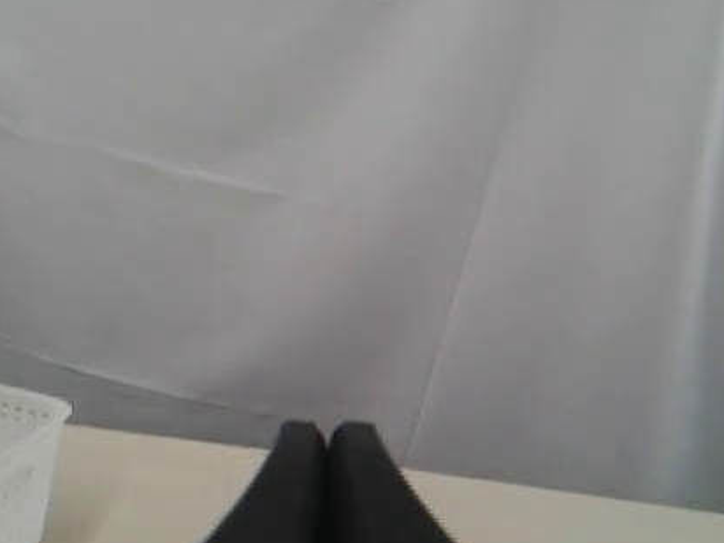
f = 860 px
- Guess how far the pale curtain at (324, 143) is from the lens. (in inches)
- 36.0 inches
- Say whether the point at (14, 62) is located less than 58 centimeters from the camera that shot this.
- no
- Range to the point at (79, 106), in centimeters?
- 89.5 centimeters
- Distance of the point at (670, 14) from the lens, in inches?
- 35.0 inches
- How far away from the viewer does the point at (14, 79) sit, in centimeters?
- 88.4 centimeters
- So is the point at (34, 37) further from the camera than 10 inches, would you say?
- yes
